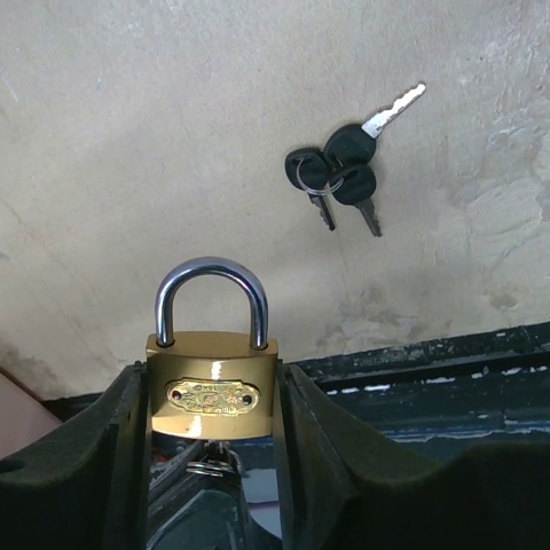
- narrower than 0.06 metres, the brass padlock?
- Yep
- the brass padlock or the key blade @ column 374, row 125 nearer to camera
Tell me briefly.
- That's the brass padlock.
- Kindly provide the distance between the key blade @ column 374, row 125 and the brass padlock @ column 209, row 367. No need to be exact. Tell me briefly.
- It comes to 0.16 metres.
